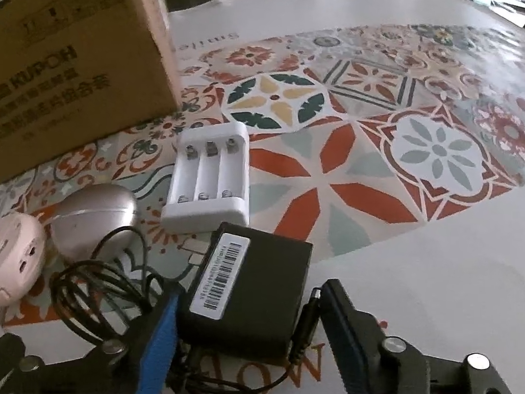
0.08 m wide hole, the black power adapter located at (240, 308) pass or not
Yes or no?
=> yes
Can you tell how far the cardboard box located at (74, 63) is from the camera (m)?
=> 0.176 m
